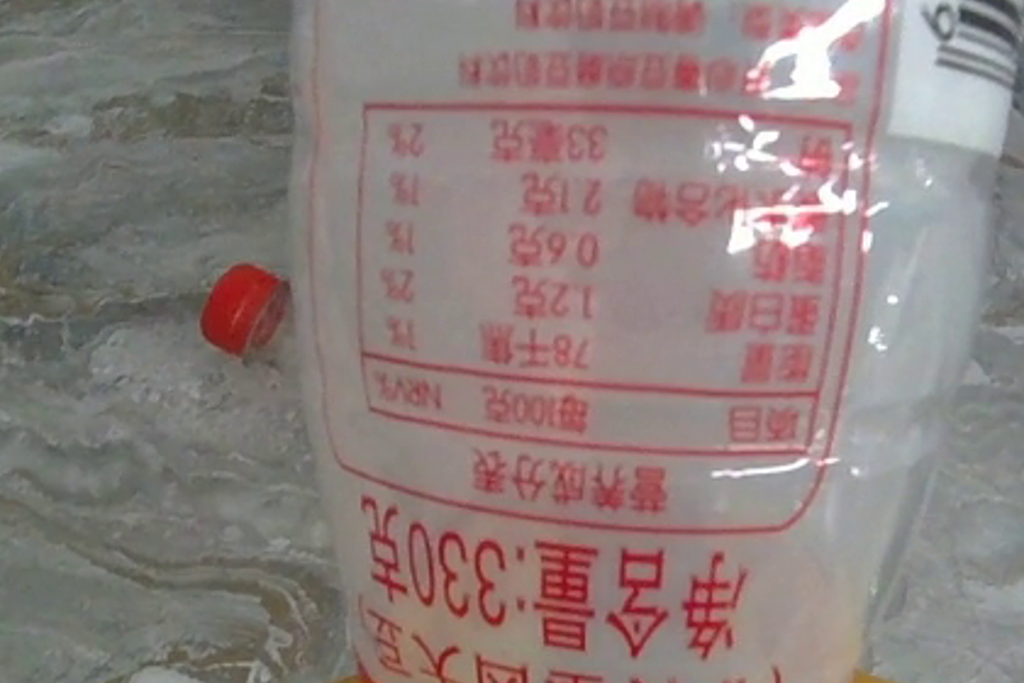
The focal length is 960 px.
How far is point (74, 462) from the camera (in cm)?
30.6
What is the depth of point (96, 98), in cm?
39.3
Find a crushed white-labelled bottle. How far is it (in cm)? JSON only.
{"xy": [654, 47], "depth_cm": 5.1}
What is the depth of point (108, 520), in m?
0.300
